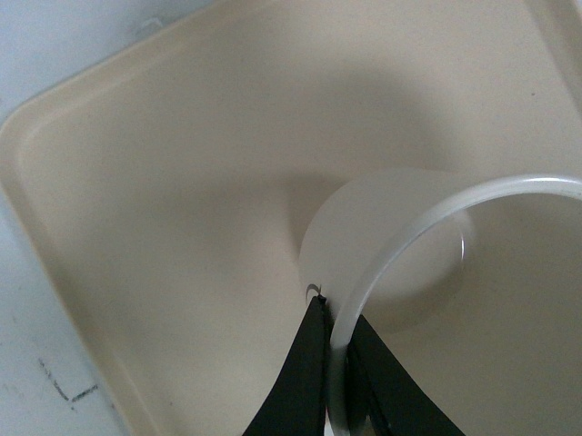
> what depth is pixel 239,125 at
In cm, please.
18.8cm.
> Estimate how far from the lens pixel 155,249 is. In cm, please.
18.7cm.
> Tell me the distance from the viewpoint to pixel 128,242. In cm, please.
18.6cm.
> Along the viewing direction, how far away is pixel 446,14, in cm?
19.1cm.
